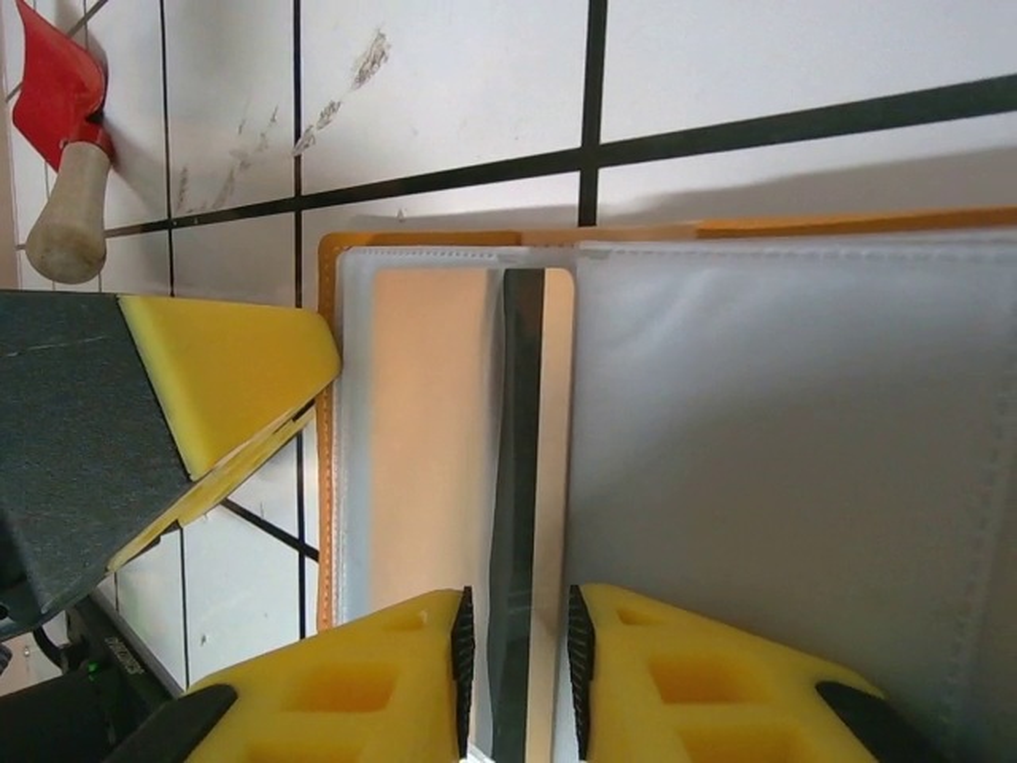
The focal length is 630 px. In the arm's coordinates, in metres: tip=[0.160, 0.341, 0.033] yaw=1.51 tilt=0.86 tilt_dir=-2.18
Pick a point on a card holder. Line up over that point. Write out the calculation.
Card holder: pixel (763, 477)
Spot straight below the gripper: (587, 590)
Error right in the picture ≈ 0.028 m
Error up in the picture ≈ 0.023 m
Picture right, in the arm's axes = (cos(yaw), sin(yaw)) = (cos(1.51), sin(1.51)) = (0.061, 0.998)
Picture up, in the arm's axes = (-sin(yaw), cos(yaw)) = (-0.998, 0.061)
Move = error right × picture right + error up × picture up = 0.028 × (0.061, 0.998) + 0.023 × (-0.998, 0.061) = (-0.021, 0.029) m
Target = tip + move = (0.160, 0.341) + (-0.021, 0.029) = (0.139, 0.370) m
Distance to move = √((-0.021)² + 0.029²) = 0.036 m
Already lined up (within 0.02 m)? 0.036 ≥ 0.02, so no
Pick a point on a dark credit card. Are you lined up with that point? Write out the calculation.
Dark credit card: pixel (517, 429)
Spot straight below the gripper: (587, 590)
Error right in the picture ≈ -0.011 m
Error up in the picture ≈ 0.027 m
Picture right, in the arm's axes = (cos(yaw), sin(yaw)) = (cos(1.51), sin(1.51)) = (0.061, 0.998)
Picture up, in the arm's axes = (-sin(yaw), cos(yaw)) = (-0.998, 0.061)
Move = error right × picture right + error up × picture up = -0.011 × (0.061, 0.998) + 0.027 × (-0.998, 0.061) = (-0.028, -0.009) m
Target = tip + move = (0.160, 0.341) + (-0.028, -0.009) = (0.132, 0.332) m
Distance to move = √((-0.028)² + (-0.009)²) = 0.029 m
Lined up (within 0.02 m)? 0.029 ≥ 0.02, so no
